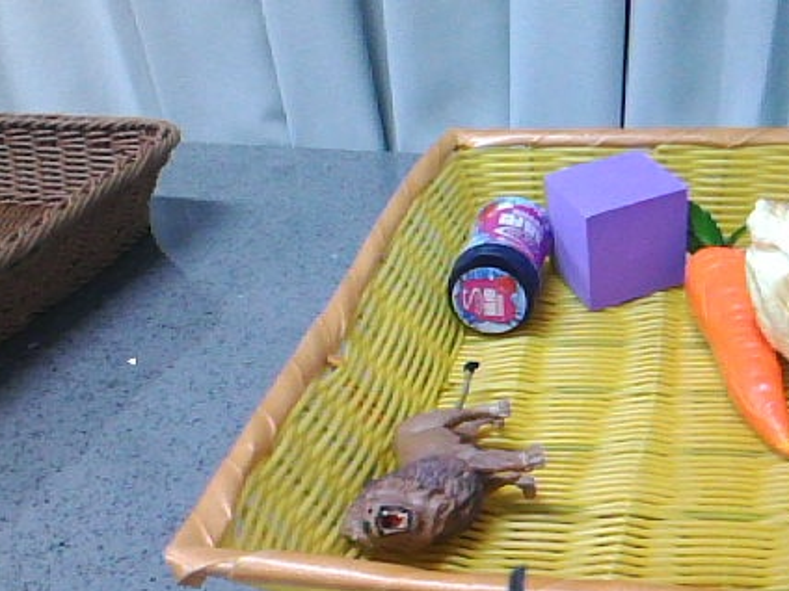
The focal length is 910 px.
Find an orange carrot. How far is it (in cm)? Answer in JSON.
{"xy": [741, 342], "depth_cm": 43.6}
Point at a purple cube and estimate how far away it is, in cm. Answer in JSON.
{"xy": [616, 225], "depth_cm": 48.0}
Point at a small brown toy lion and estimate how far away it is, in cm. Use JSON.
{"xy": [441, 480], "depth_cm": 34.4}
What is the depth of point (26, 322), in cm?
53.4
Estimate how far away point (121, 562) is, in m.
0.381
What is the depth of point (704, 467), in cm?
39.6
